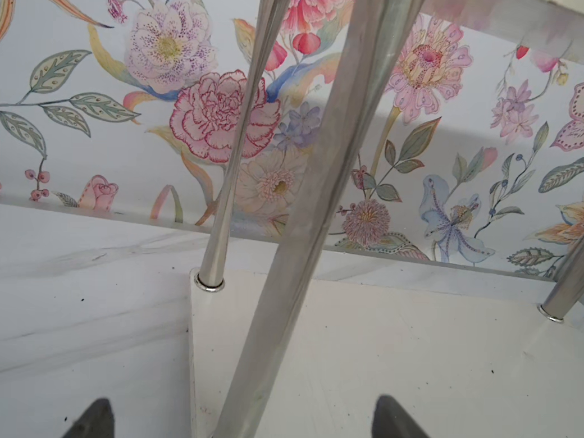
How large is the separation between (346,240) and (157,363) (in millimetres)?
423

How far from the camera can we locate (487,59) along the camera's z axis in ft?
1.99

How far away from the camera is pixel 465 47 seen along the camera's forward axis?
0.59m

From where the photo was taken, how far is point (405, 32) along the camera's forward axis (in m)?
0.13

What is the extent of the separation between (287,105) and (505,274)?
0.58m

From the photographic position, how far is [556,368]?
1.494 ft

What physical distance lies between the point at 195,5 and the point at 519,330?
1.787ft

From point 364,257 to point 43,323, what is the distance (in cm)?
47.7

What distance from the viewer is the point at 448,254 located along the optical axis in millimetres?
790

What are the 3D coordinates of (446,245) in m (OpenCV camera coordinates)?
(0.292, 0.046, 0.777)

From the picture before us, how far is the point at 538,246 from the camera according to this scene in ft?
2.74

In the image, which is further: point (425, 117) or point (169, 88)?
point (425, 117)

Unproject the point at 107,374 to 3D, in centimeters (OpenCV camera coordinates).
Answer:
(-17.0, 13.2, 33.1)

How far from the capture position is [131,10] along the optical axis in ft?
1.45

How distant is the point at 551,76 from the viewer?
646mm

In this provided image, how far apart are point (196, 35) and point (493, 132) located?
20.07 inches

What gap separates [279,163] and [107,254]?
285mm

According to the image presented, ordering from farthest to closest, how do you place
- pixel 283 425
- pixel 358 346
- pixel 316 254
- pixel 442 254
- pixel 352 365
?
pixel 442 254, pixel 358 346, pixel 352 365, pixel 283 425, pixel 316 254

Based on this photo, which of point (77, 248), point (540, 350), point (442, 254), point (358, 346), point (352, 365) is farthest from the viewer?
point (442, 254)

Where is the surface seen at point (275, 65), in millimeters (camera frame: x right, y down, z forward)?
(-26, -204, 530)

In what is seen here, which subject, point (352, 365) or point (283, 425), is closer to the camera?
point (283, 425)

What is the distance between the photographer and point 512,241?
2.667 ft
